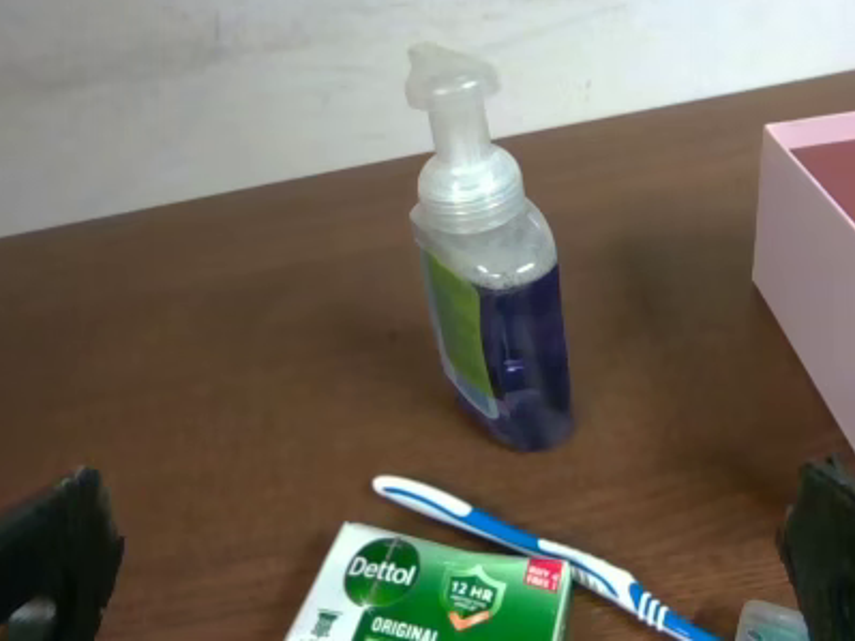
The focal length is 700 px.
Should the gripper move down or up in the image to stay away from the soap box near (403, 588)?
up
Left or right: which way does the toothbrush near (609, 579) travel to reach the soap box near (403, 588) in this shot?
left
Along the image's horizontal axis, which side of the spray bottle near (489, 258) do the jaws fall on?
left
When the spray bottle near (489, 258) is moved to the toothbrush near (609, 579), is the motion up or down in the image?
down
